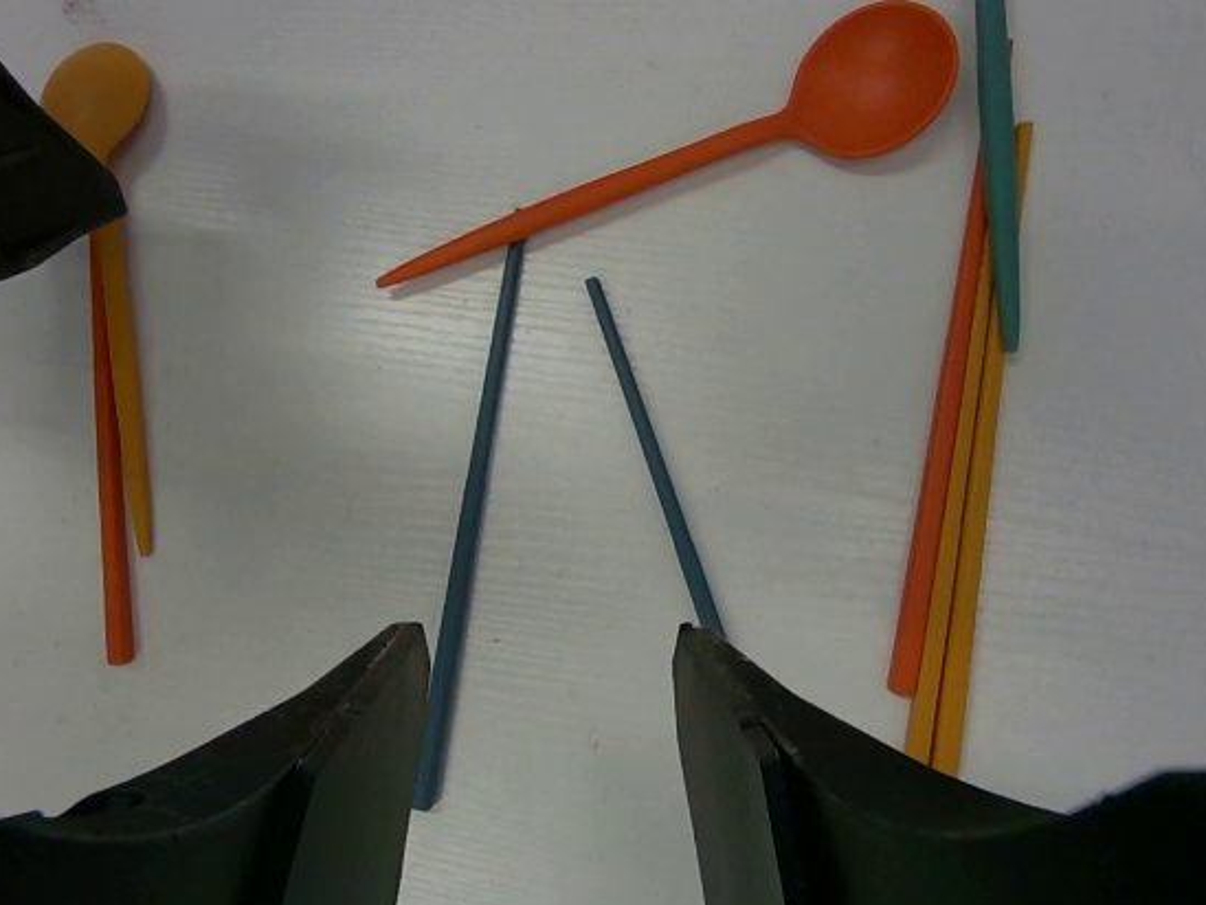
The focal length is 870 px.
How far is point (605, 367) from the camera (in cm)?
26.0
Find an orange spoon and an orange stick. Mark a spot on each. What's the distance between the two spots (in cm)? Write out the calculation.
Orange spoon: pixel (877, 75), depth: about 23.3 cm
Orange stick: pixel (908, 657), depth: about 24.0 cm
Offset in the image plane: about 15.9 cm
Depth offset = 24.0 - 23.3 = 0.7 cm
Distance = sqrt(offset in the image plane^2 + depth offset^2) = sqrt(15.9^2 + 0.7^2) = 15.9 cm
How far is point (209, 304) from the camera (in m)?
0.284
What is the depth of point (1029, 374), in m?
0.239
